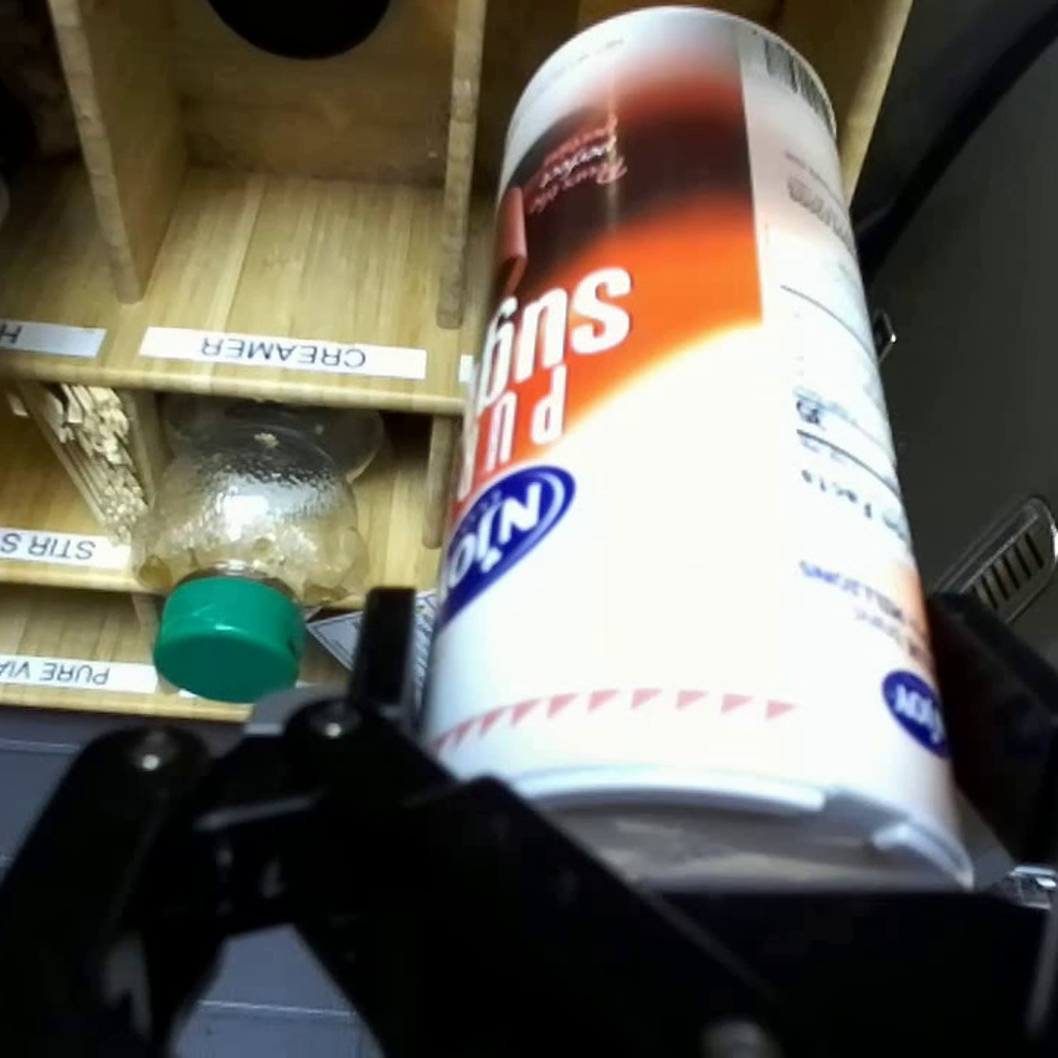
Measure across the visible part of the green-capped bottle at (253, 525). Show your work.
Actual size ≈ 8.8 cm
Edge pixels: (230, 700), (269, 404)
Size in the image = √((269 − 230)² + (700 − 404)²) = 299 px
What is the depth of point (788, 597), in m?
0.139
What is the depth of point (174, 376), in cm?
31.2
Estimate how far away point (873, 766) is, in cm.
12.6
